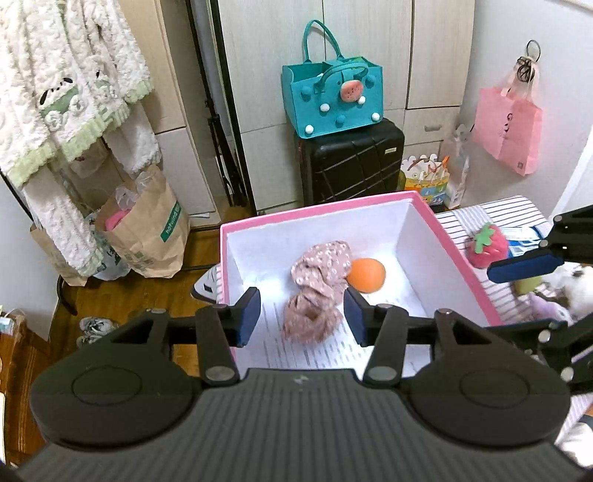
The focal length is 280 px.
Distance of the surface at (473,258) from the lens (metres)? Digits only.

0.33

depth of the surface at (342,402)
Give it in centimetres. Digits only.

5

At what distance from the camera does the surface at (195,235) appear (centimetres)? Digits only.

128

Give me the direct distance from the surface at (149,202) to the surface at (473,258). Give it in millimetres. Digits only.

910

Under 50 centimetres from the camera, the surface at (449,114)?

Nope.

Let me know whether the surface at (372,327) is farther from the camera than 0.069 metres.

Yep.

